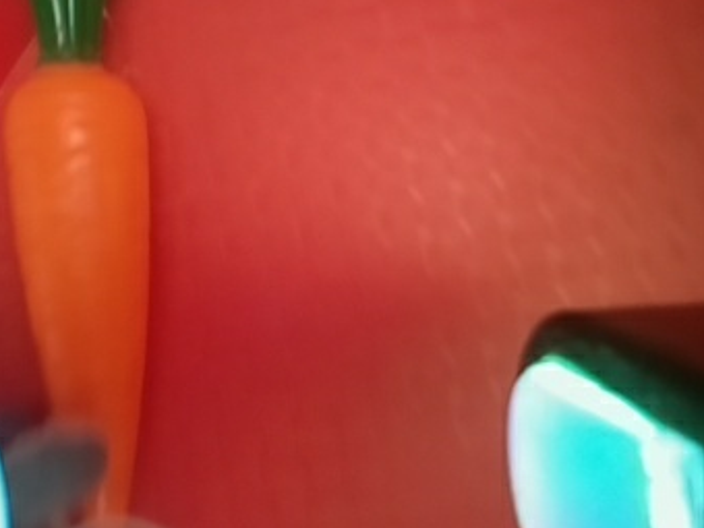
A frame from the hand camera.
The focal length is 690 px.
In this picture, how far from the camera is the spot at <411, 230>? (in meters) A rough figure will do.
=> 0.14 m.
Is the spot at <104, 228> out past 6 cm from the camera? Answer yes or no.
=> Yes.
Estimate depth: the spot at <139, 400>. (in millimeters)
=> 136 mm.
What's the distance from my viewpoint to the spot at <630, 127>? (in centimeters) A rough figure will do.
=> 14 cm.
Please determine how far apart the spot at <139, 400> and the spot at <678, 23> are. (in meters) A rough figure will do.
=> 0.13 m.
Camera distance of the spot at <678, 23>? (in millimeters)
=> 138 mm.
